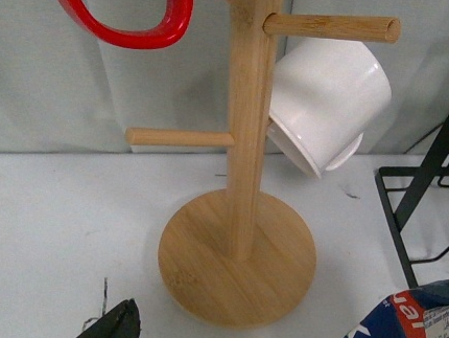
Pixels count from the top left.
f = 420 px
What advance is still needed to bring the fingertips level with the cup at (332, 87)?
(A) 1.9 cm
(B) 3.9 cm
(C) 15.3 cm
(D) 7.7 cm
C
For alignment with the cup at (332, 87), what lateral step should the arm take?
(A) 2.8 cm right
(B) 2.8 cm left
A
